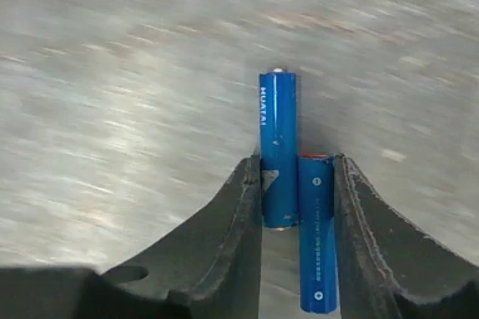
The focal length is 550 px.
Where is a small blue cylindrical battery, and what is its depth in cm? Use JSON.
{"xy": [317, 163], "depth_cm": 14.3}
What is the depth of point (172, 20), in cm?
15.2
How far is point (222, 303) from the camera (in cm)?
6.8
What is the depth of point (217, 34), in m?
0.153
